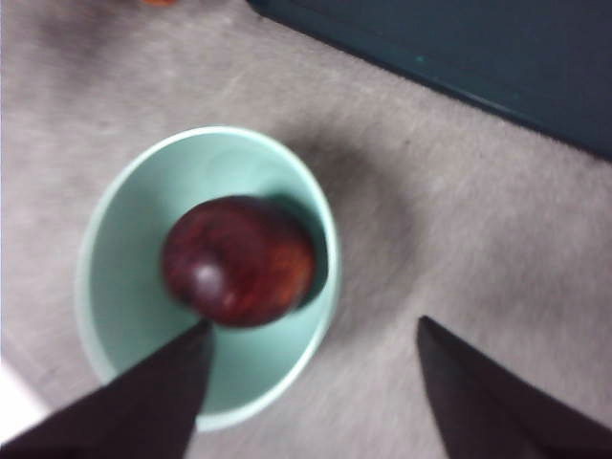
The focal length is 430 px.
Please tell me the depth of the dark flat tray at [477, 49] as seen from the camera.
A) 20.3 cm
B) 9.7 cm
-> A
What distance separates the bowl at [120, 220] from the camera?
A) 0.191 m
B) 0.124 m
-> A
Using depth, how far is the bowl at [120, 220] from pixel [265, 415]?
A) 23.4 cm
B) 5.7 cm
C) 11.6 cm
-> C
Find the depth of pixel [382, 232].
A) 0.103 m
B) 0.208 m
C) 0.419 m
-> B
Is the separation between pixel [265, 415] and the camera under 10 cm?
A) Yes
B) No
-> B
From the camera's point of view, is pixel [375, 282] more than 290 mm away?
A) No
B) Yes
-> A
